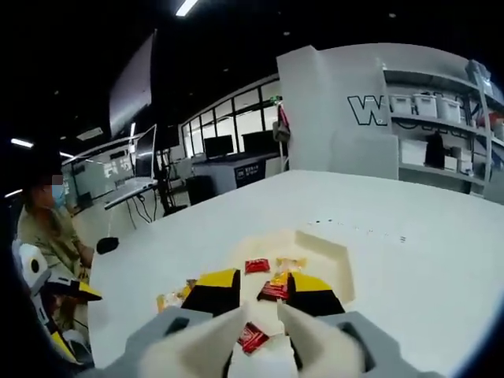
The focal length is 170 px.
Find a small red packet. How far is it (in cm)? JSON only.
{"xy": [257, 265], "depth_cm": 26.9}
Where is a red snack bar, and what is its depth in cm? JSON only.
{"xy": [272, 291], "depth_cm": 20.7}
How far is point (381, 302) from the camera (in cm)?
15.9
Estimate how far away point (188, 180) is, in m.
2.42
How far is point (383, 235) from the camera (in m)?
0.31
